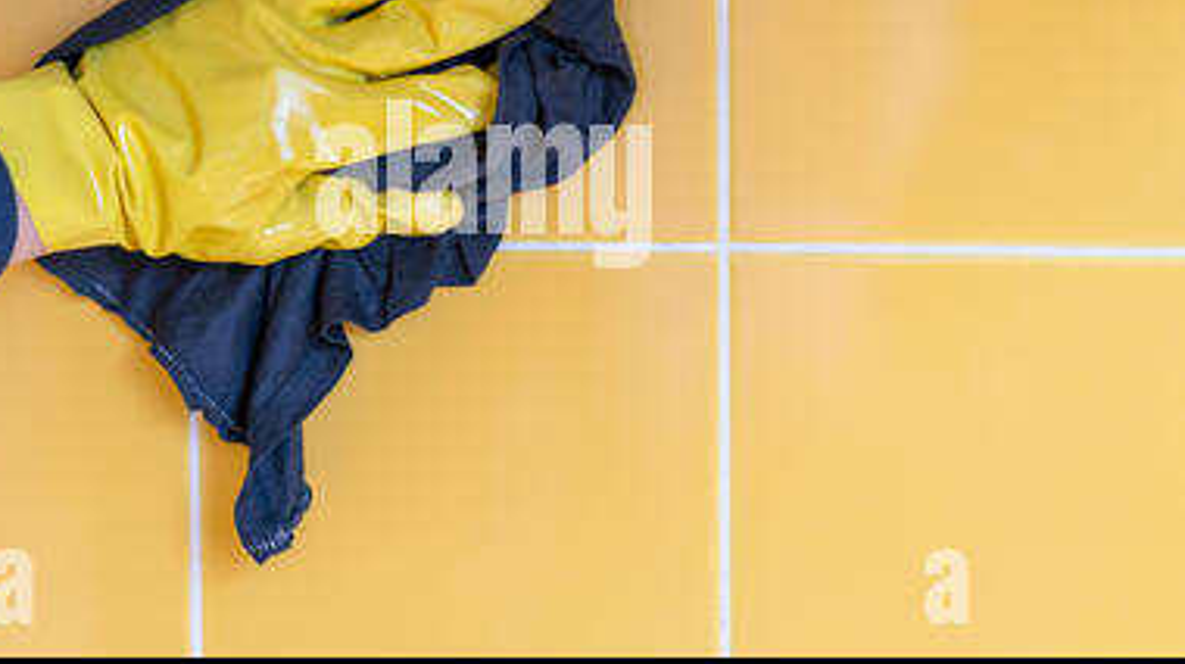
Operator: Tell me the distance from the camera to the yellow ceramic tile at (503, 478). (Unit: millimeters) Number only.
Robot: 685
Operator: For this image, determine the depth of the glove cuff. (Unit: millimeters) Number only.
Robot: 603
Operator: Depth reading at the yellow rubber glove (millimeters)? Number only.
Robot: 626
